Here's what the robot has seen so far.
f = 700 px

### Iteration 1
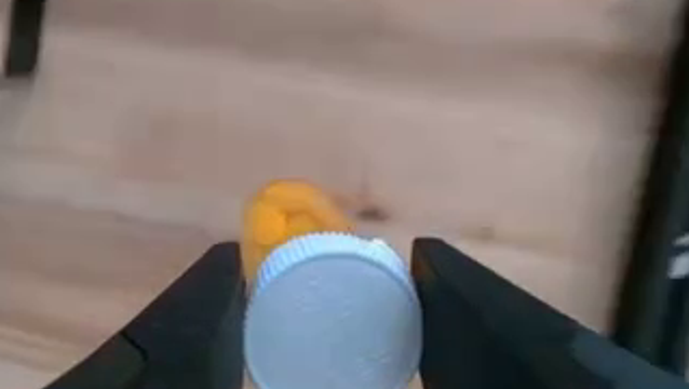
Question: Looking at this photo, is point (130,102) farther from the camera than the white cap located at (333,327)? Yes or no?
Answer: Yes

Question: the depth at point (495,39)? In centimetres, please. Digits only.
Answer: 25.1


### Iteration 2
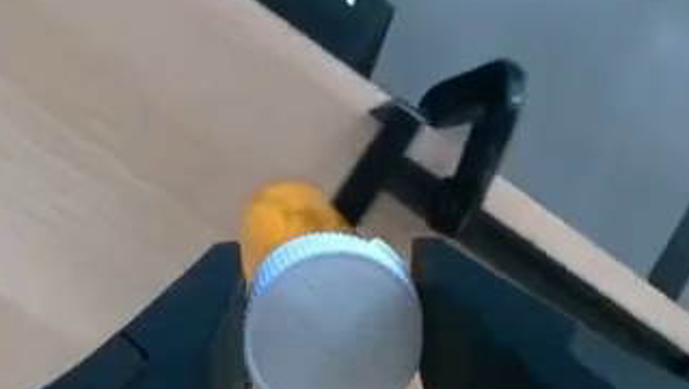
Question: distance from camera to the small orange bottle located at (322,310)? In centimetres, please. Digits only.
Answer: 9.9

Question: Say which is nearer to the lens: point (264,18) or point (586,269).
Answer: point (264,18)

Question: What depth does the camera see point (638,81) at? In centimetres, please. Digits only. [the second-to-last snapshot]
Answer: 25.8

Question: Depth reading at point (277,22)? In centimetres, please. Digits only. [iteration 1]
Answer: 24.2

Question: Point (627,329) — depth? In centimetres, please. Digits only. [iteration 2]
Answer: 41.4

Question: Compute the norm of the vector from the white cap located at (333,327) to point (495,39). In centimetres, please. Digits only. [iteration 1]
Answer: 17.7

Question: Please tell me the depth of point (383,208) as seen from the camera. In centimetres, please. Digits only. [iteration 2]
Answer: 39.3

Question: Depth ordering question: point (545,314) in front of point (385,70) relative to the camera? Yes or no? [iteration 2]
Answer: Yes

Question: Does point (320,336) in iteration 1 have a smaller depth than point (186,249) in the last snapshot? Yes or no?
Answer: Yes

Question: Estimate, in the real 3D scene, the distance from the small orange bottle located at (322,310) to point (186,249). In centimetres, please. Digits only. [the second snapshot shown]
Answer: 13.5

